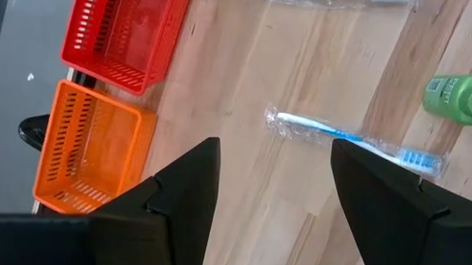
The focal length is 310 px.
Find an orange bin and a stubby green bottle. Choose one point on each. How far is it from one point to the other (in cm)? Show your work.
Orange bin: pixel (100, 130), depth ≈ 39.1 cm
Stubby green bottle: pixel (462, 97), depth ≈ 21.7 cm
Offset across the image ≈ 34.4 cm
Depth offset = 39.1 − 21.7 = 17.4 cm
Total distance = √(offset across the image² + depth offset²) = √(34.4² + 17.4²) = 38.6 cm
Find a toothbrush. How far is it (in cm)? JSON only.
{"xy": [411, 159], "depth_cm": 29.9}
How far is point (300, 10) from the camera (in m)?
0.322
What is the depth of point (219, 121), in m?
0.353
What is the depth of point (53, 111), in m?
0.342
